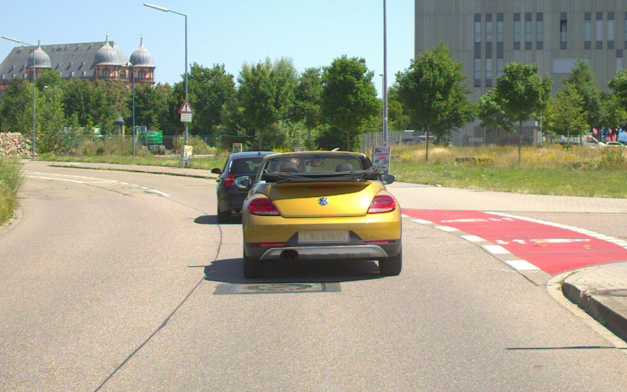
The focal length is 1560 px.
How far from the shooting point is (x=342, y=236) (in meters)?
16.4

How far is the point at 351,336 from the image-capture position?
474 inches

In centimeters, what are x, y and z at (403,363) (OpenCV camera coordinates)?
(62, 114, 1070)

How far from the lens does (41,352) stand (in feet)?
37.1

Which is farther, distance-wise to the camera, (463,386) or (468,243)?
(468,243)

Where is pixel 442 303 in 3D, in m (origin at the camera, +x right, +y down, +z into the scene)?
(1.18, 0.98, 14.31)

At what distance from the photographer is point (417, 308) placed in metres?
14.1

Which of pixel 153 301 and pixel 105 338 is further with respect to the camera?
pixel 153 301

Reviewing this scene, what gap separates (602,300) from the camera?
13.7 meters

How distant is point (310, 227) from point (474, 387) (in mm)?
6974

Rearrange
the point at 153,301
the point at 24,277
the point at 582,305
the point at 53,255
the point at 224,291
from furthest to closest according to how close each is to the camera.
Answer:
the point at 53,255, the point at 24,277, the point at 224,291, the point at 153,301, the point at 582,305

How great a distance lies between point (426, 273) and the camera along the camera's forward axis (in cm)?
1743

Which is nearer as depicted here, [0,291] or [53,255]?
[0,291]

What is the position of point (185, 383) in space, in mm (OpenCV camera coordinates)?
(-806, 1178, 9899)

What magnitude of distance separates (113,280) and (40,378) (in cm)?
735

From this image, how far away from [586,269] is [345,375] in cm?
811

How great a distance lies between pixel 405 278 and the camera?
1689 cm

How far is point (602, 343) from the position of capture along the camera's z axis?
1158 centimetres

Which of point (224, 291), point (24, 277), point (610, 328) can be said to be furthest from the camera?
point (24, 277)

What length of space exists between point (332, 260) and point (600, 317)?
3.95 meters

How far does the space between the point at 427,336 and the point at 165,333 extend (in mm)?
2075

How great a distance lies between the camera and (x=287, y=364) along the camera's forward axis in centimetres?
1060

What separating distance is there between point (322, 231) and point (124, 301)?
2.47 meters
